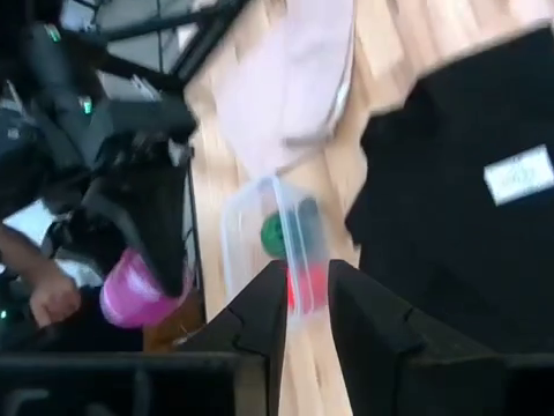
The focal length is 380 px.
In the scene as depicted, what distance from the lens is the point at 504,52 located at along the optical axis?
0.993ft

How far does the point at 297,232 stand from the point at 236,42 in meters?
0.432

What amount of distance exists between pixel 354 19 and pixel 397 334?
47.2 centimetres

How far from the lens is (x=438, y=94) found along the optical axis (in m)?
0.320

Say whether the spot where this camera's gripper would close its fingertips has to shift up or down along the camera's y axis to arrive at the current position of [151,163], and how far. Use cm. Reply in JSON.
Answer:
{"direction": "up", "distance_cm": 4.5}

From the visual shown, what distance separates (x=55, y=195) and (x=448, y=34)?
1.210 ft

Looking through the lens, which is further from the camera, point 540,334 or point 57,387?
point 540,334

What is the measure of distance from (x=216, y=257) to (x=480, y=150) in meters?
0.450

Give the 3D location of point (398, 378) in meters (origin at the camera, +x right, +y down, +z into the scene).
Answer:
(0.021, 0.030, 0.065)

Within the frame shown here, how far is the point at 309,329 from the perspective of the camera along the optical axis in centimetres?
45.6

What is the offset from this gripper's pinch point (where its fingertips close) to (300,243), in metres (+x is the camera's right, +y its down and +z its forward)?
(0.014, 0.018, 0.289)

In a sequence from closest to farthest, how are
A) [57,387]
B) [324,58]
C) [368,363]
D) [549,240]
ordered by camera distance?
[57,387], [368,363], [549,240], [324,58]

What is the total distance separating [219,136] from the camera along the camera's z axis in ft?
2.206

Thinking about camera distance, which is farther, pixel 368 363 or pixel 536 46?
pixel 536 46

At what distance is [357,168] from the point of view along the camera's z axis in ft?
1.405

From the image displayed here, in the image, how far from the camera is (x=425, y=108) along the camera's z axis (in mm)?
344

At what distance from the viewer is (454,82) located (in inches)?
12.47

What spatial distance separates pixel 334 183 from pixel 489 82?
0.197m

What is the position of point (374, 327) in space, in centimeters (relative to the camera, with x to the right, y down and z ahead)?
(1.9, 2.4, 7.4)

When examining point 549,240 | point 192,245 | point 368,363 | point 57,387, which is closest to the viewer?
point 57,387

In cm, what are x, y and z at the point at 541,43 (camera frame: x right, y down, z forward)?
(20.6, -12.8, 28.8)

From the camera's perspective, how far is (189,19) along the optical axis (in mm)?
660

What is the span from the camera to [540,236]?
0.277 meters

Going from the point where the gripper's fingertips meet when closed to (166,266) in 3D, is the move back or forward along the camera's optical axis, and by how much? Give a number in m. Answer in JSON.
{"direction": "forward", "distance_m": 0.103}

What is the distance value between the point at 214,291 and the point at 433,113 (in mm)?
451

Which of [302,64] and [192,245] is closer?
[302,64]

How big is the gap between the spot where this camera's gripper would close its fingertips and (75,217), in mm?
210
